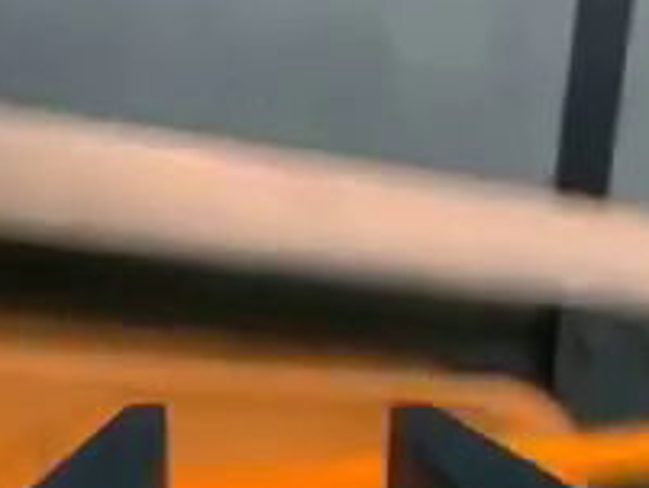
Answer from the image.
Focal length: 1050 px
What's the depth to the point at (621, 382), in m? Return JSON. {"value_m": 0.264}
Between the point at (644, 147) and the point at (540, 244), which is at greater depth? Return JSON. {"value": "point at (644, 147)"}
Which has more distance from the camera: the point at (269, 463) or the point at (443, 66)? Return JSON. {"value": "point at (443, 66)"}
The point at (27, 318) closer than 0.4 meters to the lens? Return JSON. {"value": true}
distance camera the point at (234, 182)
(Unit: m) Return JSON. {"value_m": 0.255}
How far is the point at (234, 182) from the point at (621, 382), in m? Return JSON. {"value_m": 0.106}
